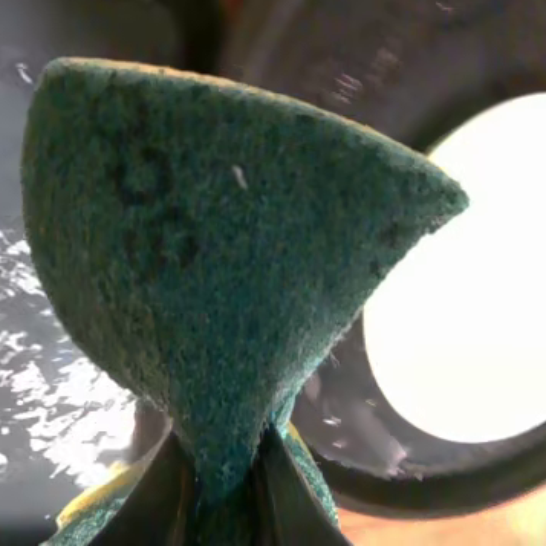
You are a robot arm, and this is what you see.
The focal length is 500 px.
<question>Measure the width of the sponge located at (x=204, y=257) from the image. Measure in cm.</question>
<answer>Approximately 6 cm.</answer>
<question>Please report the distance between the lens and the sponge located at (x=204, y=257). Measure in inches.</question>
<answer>3 in or so.</answer>
